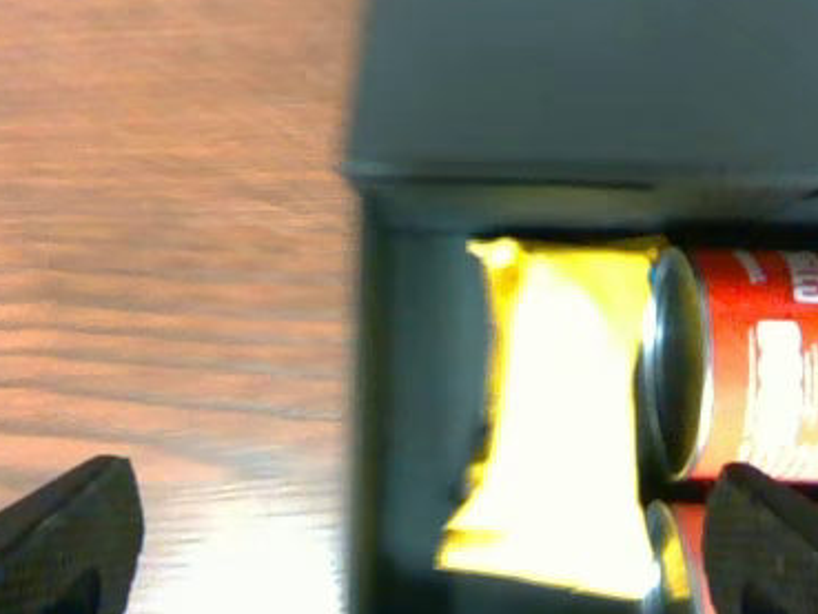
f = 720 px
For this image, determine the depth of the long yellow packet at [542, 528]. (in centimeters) 22.1 cm
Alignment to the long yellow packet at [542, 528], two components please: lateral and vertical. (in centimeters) right by 3.9 cm and down by 10.4 cm
